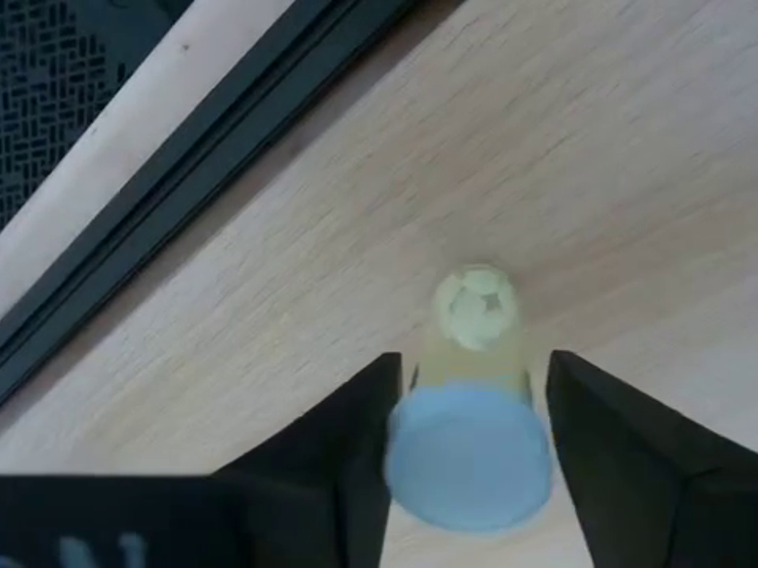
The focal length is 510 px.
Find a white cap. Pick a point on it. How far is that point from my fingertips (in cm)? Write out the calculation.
Where the fingertips would meet: pixel (477, 374), depth ~ 10.9 cm
White cap: pixel (466, 459), depth ~ 8.1 cm
Forward = object depth - fingertip depth = 8.1 - 10.9 = -2.8 cm
Right of the fingertips ~ -0.4 cm
Down from the fingertips ~ 0.9 cm
Distance = sqrt(forward**2 + right**2 + down**2) = sqrt((-2.8)**2 + (-0.4)**2 + 0.9**2) = 3.0 cm
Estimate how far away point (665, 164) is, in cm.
11.2
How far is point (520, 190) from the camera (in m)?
0.119
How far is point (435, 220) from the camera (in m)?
0.125
